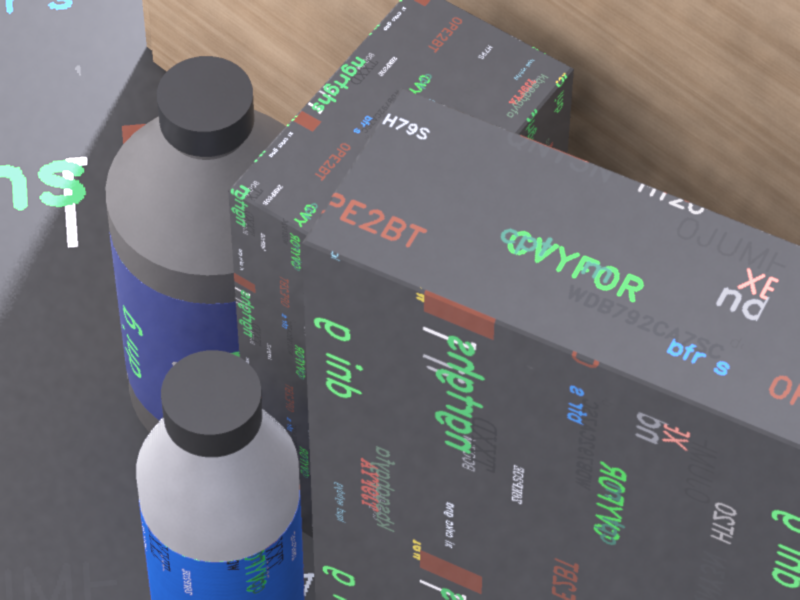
Prompt: Less than 40cm from the camera: is that where the bottle at (219,489) is? (Y/N)
Response: N.

Prompt: Estimate the real-world distance between the surface at (245,336) and the bottle at (219,489). Answer in a sentence.
Response: As the crow flies, the surface at (245,336) to the bottle at (219,489) is 6.6cm.

Prompt: The surface at (409,362) is how far from the camera? Answer in a sentence.
Response: Along the camera's viewing axis, the surface at (409,362) is 83.4cm out.

Prompt: How far does the surface at (188,317) sit from the surface at (219,438)? Answer in a sentence.
Response: The Euclidean distance from the surface at (219,438) to the surface at (188,317) measures 9.6cm.

Prompt: The surface at (244,309): less than 43cm from camera? (Y/N)
Response: N.

Prompt: Would you say the surface at (283,110) or the surface at (219,438) is farther from the camera? Answer in a sentence.
Response: Of the surface at (283,110) and the surface at (219,438), the one sitting further away is the surface at (283,110).

Prompt: How far back from the lens is the surface at (188,317)? Answer in a sentence.
Response: In camera coordinates, the surface at (188,317) has a depth of 104.6cm.

